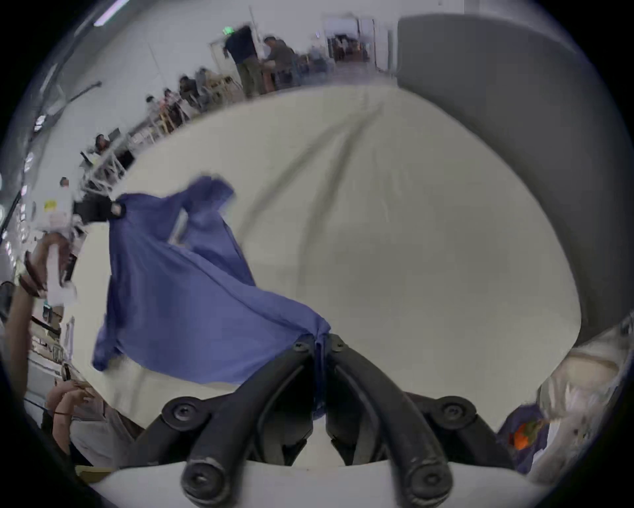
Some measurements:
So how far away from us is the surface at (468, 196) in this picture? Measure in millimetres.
295 millimetres

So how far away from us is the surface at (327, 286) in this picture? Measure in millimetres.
247 millimetres

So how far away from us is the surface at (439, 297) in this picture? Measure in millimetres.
218 millimetres

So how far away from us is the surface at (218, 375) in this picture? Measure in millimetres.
187 millimetres

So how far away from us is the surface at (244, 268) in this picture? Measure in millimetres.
269 millimetres

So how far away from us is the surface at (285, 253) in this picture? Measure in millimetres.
278 millimetres

